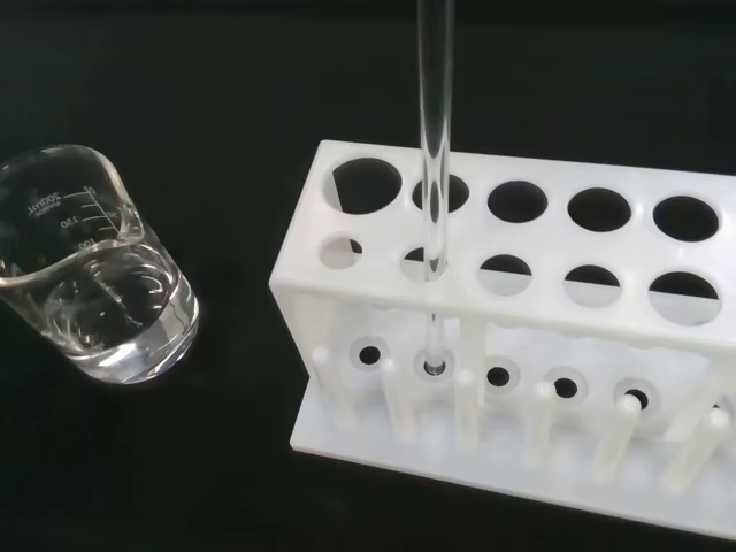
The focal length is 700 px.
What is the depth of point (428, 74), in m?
0.176
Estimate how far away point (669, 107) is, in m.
0.392
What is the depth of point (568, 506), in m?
0.281
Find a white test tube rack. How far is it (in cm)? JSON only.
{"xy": [541, 236], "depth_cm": 24.6}
